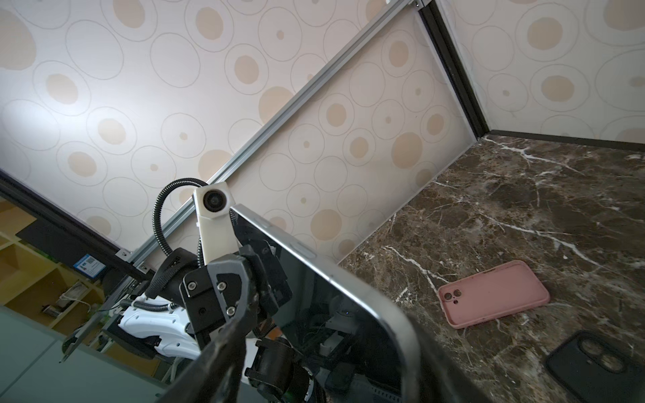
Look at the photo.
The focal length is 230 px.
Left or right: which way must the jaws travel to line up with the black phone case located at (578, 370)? right
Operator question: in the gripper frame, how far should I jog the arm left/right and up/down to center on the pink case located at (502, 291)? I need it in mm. right: 303 mm; down: 209 mm
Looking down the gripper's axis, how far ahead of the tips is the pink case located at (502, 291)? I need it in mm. about 206 mm
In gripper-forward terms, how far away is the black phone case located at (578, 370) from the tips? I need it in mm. about 91 mm
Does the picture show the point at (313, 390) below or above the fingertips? below
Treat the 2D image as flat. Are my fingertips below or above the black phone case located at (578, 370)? above
